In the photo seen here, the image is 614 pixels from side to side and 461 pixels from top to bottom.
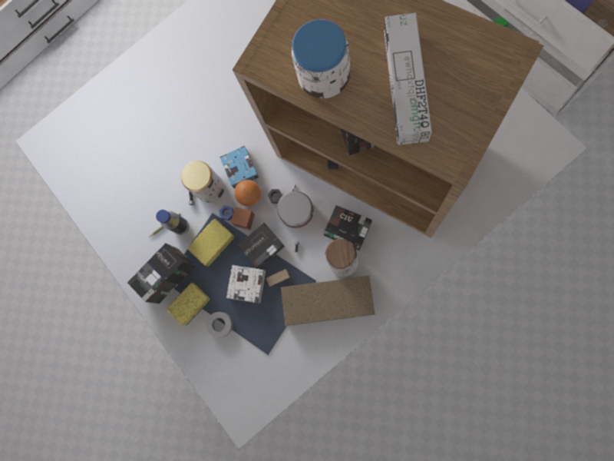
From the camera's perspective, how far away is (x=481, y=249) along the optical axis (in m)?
1.80

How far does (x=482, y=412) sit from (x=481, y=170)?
934 mm

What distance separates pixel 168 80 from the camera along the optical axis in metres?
1.32

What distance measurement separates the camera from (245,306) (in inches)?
46.38

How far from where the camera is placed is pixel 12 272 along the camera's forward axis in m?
2.00

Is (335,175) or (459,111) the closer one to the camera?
(459,111)

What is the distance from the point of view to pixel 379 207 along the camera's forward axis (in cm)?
117.1

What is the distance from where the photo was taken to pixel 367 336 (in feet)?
3.72

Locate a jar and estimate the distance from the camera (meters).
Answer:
(341, 257), 1.025 meters

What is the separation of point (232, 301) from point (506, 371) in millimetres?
1052

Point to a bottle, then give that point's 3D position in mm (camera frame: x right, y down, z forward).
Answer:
[173, 221], at (-305, -20, 1144)

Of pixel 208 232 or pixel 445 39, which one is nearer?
pixel 445 39

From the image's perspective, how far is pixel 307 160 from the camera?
1214mm

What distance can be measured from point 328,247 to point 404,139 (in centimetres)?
34.3

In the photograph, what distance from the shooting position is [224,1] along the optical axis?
4.422 ft

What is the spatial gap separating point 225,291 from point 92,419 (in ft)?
3.41

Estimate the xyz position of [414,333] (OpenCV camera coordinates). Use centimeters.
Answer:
(37.7, 36.4, 177.1)

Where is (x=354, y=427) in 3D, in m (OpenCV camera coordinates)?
(0.163, 0.679, 1.734)

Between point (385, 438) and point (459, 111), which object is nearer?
point (459, 111)

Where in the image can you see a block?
(242,218)

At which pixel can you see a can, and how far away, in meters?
(203, 181), 1.136 meters
